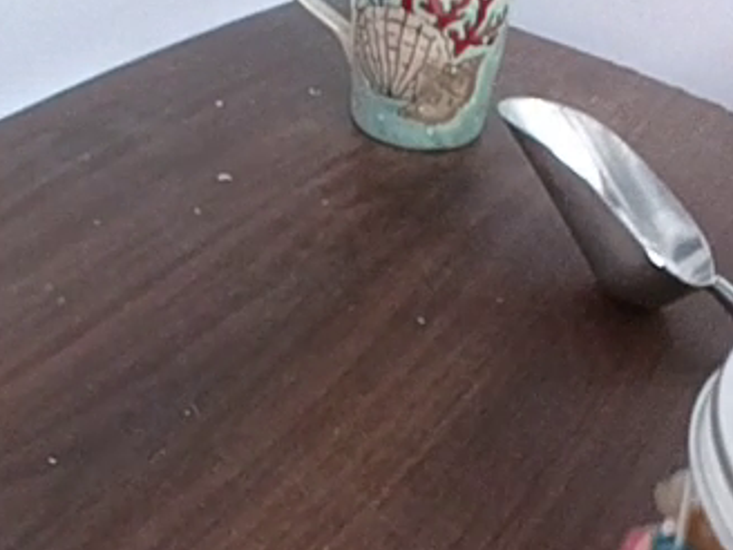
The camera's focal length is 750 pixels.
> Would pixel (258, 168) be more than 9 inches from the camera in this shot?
Yes.
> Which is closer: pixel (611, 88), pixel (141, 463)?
pixel (141, 463)
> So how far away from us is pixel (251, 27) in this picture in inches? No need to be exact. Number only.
21
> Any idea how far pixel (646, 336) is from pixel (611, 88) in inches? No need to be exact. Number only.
11
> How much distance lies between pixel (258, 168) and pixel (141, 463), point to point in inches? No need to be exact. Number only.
7
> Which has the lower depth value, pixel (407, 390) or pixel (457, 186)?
pixel (407, 390)
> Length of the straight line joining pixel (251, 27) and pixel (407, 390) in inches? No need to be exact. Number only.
15
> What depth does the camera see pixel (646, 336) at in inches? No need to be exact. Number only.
12
